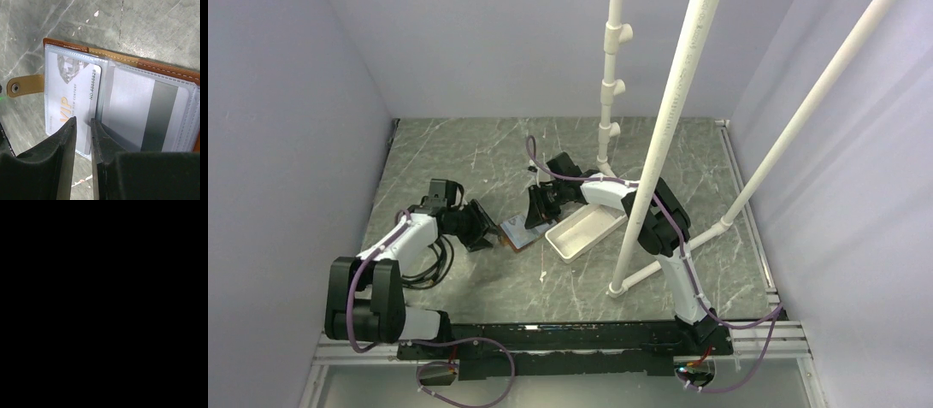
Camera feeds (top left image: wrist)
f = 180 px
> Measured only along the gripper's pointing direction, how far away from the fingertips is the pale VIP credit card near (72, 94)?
Still 0.021 metres.
